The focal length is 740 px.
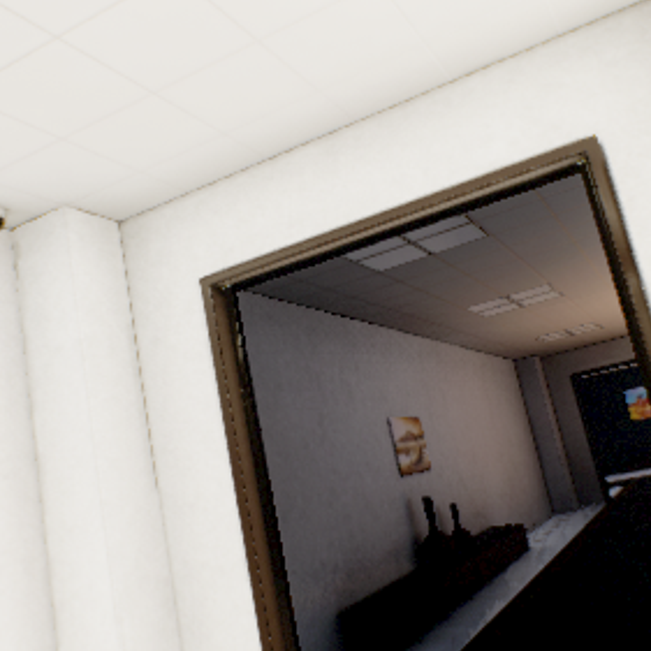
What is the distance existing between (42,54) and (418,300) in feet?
17.8

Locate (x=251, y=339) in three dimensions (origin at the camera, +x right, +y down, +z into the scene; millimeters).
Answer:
(-582, 104, 5921)

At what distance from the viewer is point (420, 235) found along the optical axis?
18.1 ft

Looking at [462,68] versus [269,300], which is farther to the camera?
[269,300]

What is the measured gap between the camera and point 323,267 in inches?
229

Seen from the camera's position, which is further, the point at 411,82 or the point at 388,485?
the point at 388,485

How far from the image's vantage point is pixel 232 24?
2.65 metres

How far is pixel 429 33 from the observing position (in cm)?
295

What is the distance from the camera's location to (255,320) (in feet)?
19.9

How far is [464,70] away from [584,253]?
14.0 feet

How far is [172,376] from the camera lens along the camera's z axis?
3918 millimetres

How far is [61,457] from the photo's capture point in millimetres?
3674

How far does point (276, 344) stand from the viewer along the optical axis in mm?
6270

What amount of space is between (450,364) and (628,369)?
45.6ft

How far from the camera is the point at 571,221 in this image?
593cm

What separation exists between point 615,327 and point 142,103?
11.5 m

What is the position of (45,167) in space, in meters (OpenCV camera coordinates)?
(-1.28, -0.73, 3.41)

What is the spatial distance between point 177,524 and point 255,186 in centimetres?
177

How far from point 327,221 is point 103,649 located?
225 centimetres

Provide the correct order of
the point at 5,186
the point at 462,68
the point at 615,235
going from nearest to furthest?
the point at 615,235 < the point at 462,68 < the point at 5,186

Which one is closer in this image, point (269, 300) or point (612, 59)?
point (612, 59)

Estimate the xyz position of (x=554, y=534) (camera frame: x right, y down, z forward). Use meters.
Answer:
(3.45, 3.11, 11.11)

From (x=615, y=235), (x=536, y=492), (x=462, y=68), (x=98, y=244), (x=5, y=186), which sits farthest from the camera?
(x=536, y=492)
